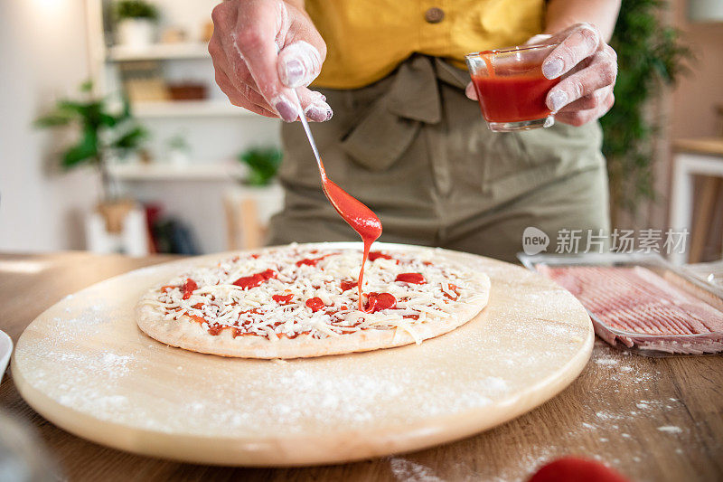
<question>In three-dimensional space, how far apart are the glass bowl with tomato sauce at (512,87) and the uncooked pizza at (313,301)?</question>
<answer>roughly 255 millimetres</answer>
<question>does the uncooked pizza at (313,301) exceed 300 millimetres in distance from the camera</question>
<answer>yes</answer>
<question>What's the straight distance from the olive green apron at (439,169) over to the cutting board at (301,392)?</question>
<answer>roughly 444 millimetres</answer>
<question>Which one's further back, the olive green apron at (439,169) or the cutting board at (301,392)?</question>
<answer>the olive green apron</answer>
<question>How do the glass bowl with tomato sauce at (512,87) and the spot at (601,413) compare, which is closer to the camera?</question>
<answer>the spot at (601,413)</answer>
<question>How far is the spot at (543,54) from me, looking through this camera?</question>
<answer>roughly 755 millimetres</answer>
